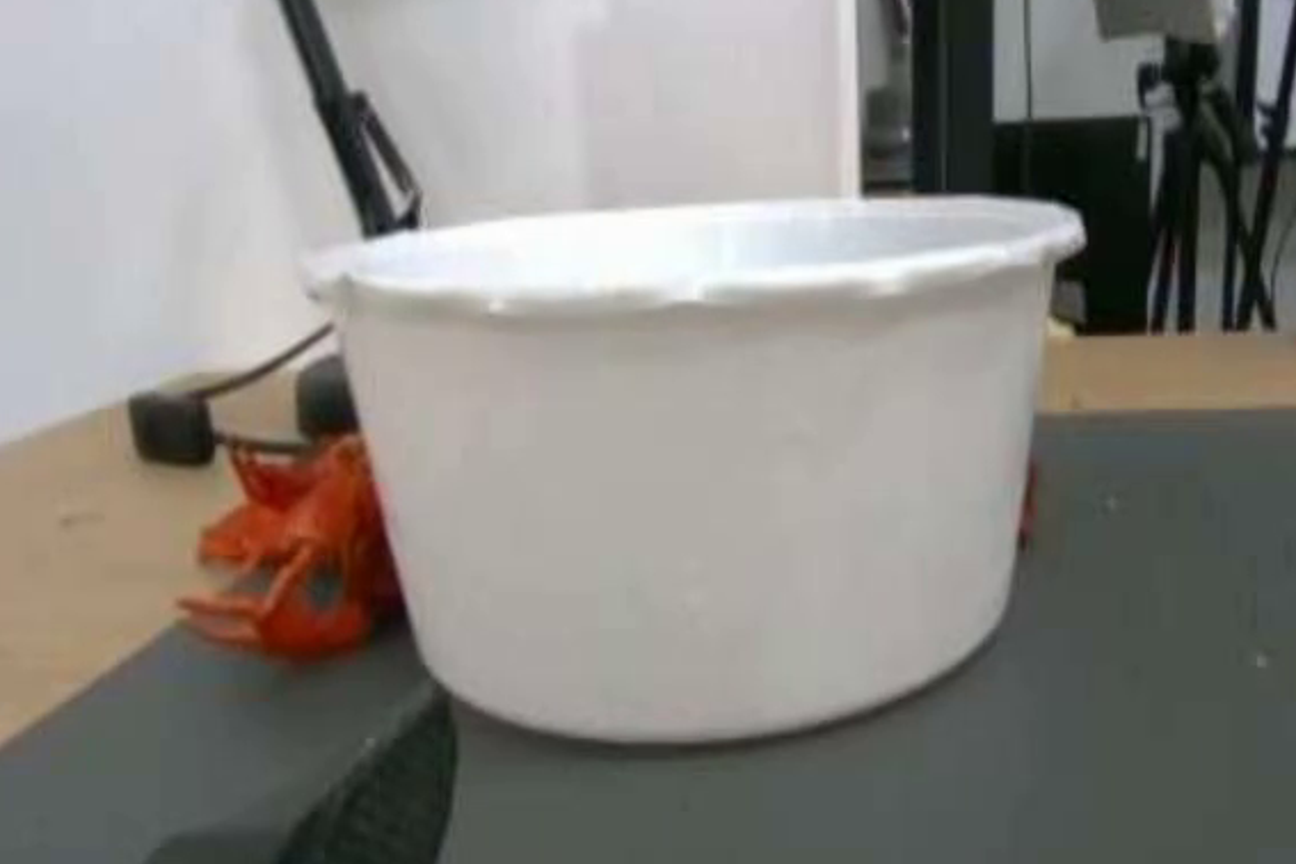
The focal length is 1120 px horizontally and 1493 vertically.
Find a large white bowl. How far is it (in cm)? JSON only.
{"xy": [700, 451], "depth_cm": 25.1}
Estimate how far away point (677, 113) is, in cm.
72.6
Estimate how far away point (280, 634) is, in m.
0.335
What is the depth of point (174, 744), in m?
0.300
